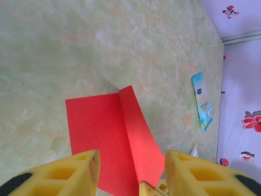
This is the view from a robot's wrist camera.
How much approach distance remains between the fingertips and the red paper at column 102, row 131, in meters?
0.109 m

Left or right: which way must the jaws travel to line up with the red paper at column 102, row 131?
left

